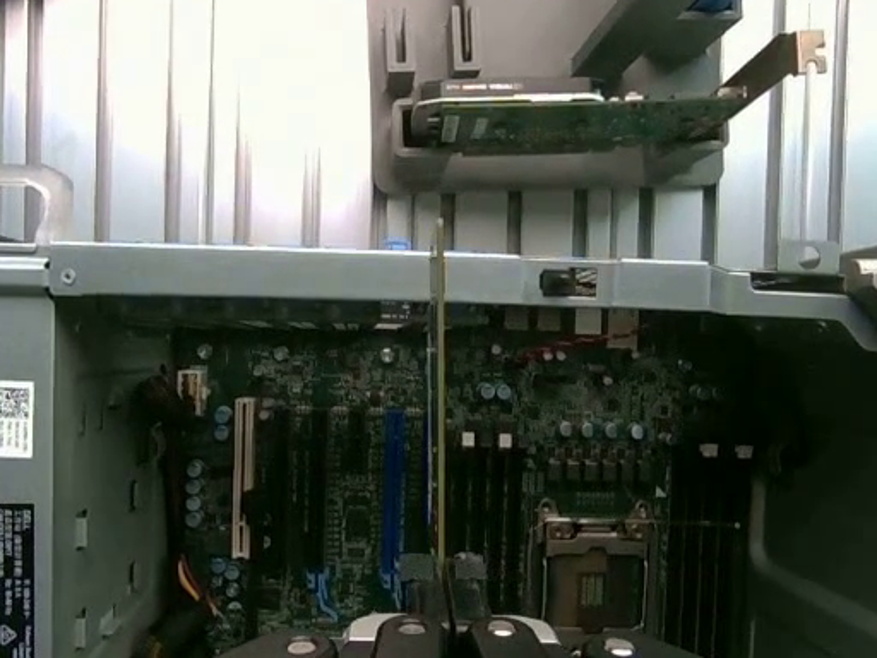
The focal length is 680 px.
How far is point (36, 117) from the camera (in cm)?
37.7
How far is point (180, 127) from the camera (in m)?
0.382
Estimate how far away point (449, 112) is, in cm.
32.1
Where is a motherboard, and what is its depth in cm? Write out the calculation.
Location: (307, 441)
Edges: (183, 489), (670, 464)
Size in the image = sqrt((670 - 183)^2 + (489 - 464)^2) = 488 px
Physical size ≈ 27.5 cm
Distance from the camera = focal length * physical size / size in the image = 680 * 27.5 / 488 = 38.3 cm
